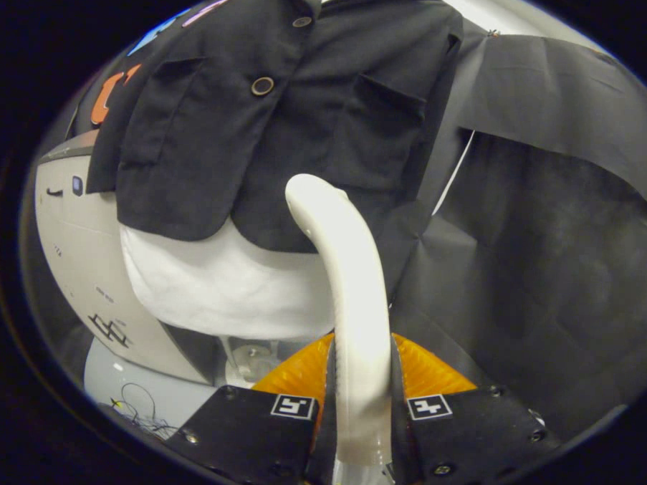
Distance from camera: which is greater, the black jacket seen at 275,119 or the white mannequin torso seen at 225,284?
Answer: Farther: the white mannequin torso
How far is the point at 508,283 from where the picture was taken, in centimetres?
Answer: 51.2 centimetres from the camera.
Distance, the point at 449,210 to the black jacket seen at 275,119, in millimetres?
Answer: Around 794 millimetres, point to point.
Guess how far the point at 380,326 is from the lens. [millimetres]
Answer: Looks like 109 millimetres.
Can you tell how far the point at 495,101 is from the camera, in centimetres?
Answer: Roughly 45.1 centimetres.
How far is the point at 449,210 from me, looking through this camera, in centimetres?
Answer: Roughly 79.1 centimetres.
